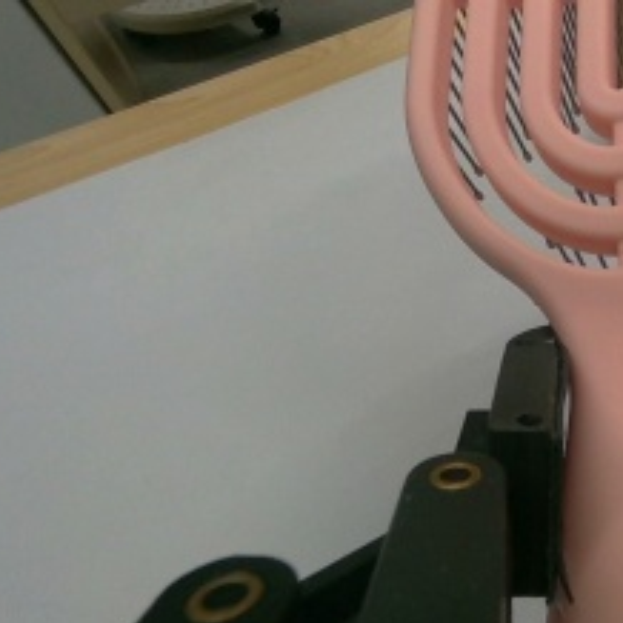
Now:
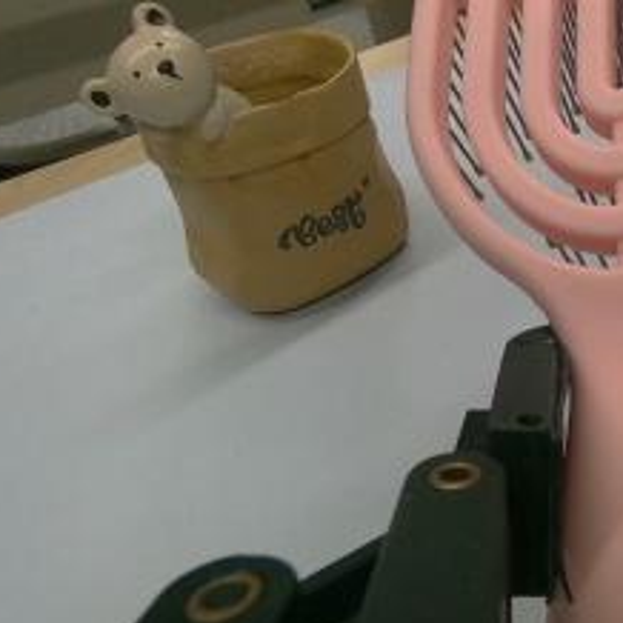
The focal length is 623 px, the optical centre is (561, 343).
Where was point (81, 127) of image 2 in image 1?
[224, 0]
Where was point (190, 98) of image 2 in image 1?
out of view
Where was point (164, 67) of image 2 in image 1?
out of view
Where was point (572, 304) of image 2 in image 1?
moved
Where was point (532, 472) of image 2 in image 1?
on the gripper
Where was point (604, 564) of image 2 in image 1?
moved
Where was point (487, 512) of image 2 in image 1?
on the gripper
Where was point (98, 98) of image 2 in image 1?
out of view
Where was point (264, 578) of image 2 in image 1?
on the gripper
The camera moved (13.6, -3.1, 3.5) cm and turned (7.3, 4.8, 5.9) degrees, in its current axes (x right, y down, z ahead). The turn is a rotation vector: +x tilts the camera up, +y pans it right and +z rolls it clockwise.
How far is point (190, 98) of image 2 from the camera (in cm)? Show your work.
In image 1: out of view, so can't triangulate
Depth by eye ≈ 17.7 cm
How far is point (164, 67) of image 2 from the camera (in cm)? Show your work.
In image 1: out of view, so can't triangulate
Depth by eye ≈ 17.0 cm
